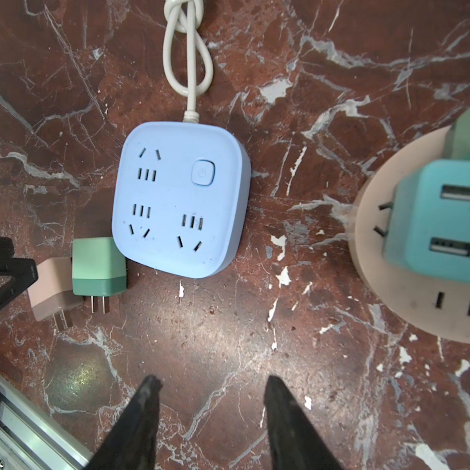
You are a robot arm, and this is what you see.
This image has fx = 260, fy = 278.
For this image, determine the depth of the round pink socket at (452, 317). I need it in centimeters. No need to be exact. about 13 centimeters
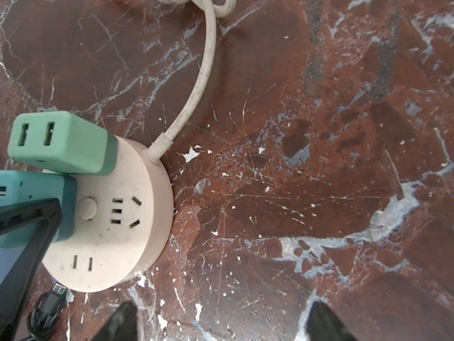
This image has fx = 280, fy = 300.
For this image, determine the depth of the strip at (123, 248). I need it in centimeters. No need to be exact. about 18 centimeters
